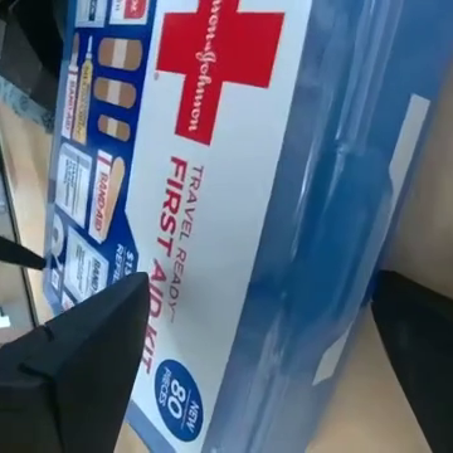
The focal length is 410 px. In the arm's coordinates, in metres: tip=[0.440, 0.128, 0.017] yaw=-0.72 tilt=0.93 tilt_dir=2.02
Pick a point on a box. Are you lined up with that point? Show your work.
Box: pixel (247, 189)
Going straight down, the gripper lands at: (272, 293)
Error right in the image ~ 0.008 m, after correcting for the viewing angle (in raw pixels, the point is left of the landing spot)
Error up in the image ~ 0.027 m
Image right, in the arm's axes = (cos(yaw), sin(yaw)) = (cos(-0.72), sin(-0.72)) = (0.752, -0.659)
Image up, in the arm's axes = (-sin(yaw), cos(yaw)) = (0.659, 0.752)
Move = error right * image right + error up * image up = 0.008 * (0.752, -0.659) + 0.027 * (0.659, 0.752) = (0.024, 0.015) m
Goal = tip + move = (0.440, 0.128) + (0.024, 0.015) = (0.464, 0.143) m
Distance to move = sqrt(0.024**2 + 0.015**2) = 0.028 m
Lined up (within 0.02 m)? 0.028 >= 0.02, so no
